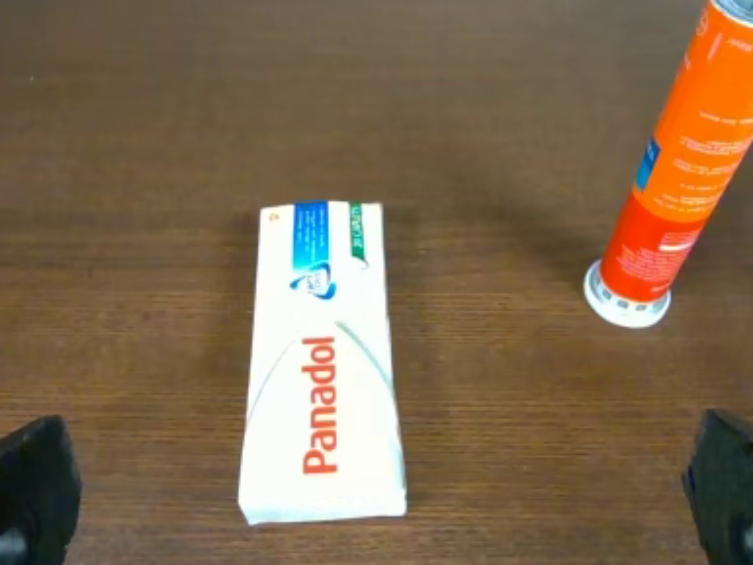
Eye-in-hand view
With the gripper at the image centre, which of its sides is more likely to bump the white cap at (632,313), left or right? Right
Should the camera pan right to bring the white cap at (632,313) to the centre of the shot? Yes
